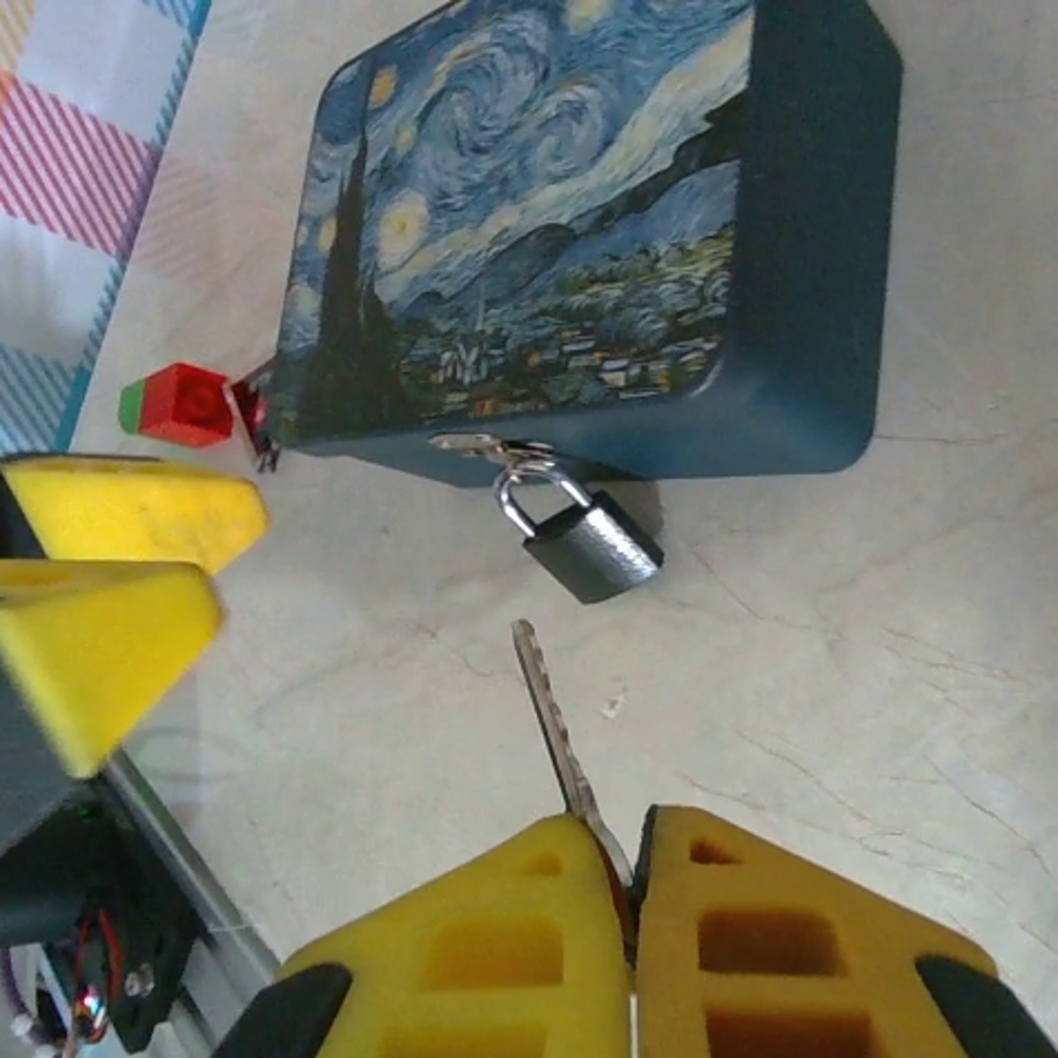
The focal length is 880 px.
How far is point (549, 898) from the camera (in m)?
0.072
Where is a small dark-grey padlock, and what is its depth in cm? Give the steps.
Pixel: (591, 544)
Edges: (506, 466), (633, 584)
Span in pixels = sqrt((633 - 506)**2 + (584 - 466)**2) = 173 px
Actual span ~ 5.0 cm
Depth = focal length * actual span / span in pixels = 880 * 5.0 / 173 = 25.4 cm
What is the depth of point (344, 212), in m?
0.266
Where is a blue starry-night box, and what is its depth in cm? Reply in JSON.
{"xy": [595, 221], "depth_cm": 19.5}
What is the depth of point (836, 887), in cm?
7.3
